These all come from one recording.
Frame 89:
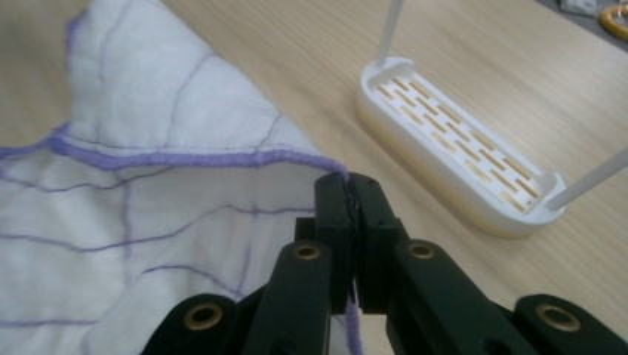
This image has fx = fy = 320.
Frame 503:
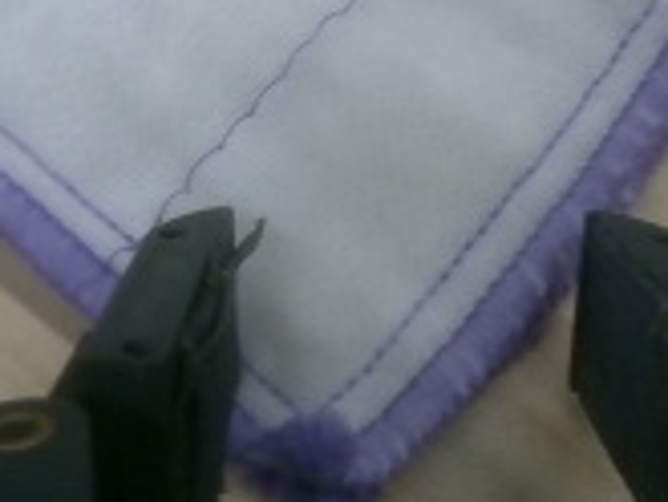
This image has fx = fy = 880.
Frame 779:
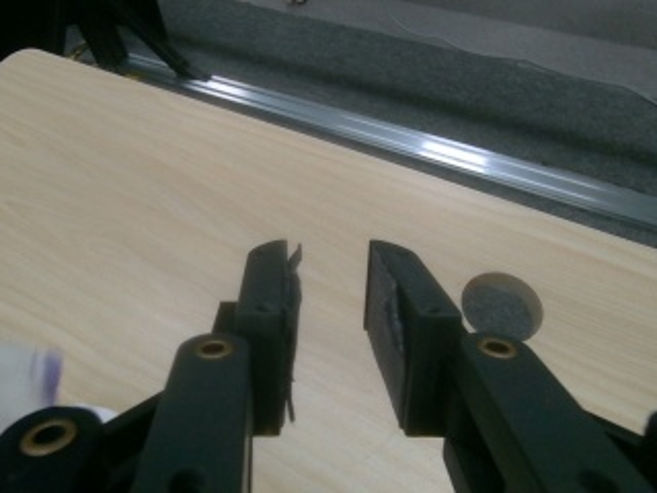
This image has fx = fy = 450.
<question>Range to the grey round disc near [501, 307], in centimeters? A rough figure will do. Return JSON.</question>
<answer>{"answer_cm": 30}</answer>
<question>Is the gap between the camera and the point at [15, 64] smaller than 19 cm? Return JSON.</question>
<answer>{"answer": false}</answer>
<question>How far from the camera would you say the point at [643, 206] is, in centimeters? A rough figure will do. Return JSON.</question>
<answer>{"answer_cm": 109}</answer>
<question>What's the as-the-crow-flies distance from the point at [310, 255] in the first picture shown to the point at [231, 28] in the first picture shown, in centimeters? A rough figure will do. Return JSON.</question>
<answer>{"answer_cm": 29}</answer>
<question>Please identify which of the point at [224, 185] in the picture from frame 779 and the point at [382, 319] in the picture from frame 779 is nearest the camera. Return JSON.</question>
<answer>{"answer": "point at [382, 319] in the picture from frame 779"}</answer>
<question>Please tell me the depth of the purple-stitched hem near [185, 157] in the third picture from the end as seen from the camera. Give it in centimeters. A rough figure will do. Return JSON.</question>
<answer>{"answer_cm": 15}</answer>
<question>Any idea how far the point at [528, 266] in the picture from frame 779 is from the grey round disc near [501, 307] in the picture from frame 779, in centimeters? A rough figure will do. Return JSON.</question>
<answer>{"answer_cm": 3}</answer>
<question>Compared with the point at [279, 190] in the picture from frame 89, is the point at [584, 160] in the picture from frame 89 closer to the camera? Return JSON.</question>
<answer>{"answer": false}</answer>
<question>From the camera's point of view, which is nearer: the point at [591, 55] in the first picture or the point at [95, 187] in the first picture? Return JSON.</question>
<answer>{"answer": "point at [95, 187] in the first picture"}</answer>
